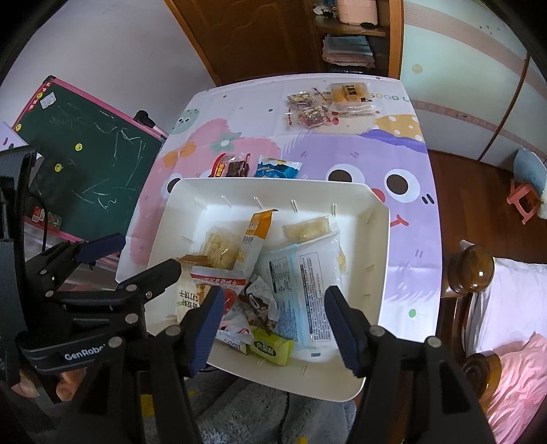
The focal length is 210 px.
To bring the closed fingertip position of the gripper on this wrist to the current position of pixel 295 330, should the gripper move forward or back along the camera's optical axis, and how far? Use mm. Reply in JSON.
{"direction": "forward", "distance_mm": 111}

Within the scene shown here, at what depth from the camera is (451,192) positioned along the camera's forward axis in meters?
0.872

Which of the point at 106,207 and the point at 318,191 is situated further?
the point at 106,207

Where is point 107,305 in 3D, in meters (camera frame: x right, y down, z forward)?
(-0.089, 0.038, 0.081)

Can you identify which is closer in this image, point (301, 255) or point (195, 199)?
point (301, 255)

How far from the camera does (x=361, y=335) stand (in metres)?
0.074

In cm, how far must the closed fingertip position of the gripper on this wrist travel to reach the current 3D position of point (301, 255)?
12.4

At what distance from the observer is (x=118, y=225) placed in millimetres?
587

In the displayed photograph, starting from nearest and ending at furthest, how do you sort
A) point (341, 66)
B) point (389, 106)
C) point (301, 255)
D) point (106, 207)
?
point (301, 255), point (389, 106), point (106, 207), point (341, 66)

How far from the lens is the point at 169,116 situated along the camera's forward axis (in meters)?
1.052

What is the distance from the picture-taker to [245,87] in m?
0.503

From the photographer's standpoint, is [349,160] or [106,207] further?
[106,207]

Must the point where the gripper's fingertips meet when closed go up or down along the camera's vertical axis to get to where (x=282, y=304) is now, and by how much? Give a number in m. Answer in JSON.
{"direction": "down", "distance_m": 0.051}

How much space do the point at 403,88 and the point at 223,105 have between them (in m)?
0.499

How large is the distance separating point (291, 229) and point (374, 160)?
0.640ft

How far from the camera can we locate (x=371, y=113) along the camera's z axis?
1.181 ft

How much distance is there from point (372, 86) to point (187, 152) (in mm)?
499

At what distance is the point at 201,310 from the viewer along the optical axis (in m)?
0.092

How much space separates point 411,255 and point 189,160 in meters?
0.491

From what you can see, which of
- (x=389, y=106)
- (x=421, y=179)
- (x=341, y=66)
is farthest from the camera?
(x=341, y=66)

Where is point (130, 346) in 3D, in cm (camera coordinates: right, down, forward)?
(-6.1, 4.7, 6.4)

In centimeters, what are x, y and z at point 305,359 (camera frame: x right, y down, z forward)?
(4.3, 16.8, 24.5)

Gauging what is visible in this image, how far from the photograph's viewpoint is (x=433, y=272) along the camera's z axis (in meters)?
0.242

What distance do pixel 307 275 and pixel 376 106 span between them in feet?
1.337

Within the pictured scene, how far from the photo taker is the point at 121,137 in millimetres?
565

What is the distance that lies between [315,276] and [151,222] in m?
0.381

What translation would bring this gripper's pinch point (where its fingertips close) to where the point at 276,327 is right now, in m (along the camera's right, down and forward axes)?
(0.002, 0.084, 0.127)
